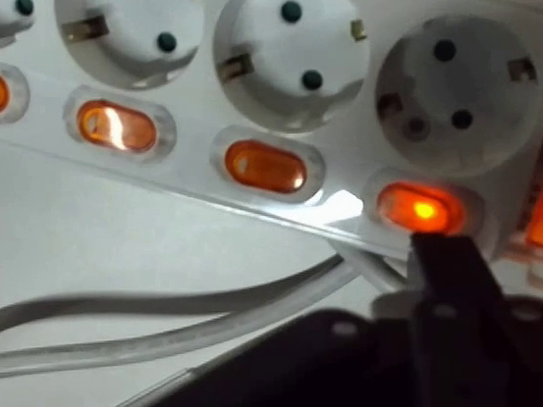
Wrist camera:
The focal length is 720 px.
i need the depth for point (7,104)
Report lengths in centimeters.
Somewhere near 20.2 centimeters.
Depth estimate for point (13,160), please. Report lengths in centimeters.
Around 25.4 centimeters.
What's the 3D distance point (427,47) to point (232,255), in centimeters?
Somewhere around 10.5 centimeters.
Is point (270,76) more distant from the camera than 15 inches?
no
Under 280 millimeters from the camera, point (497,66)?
yes
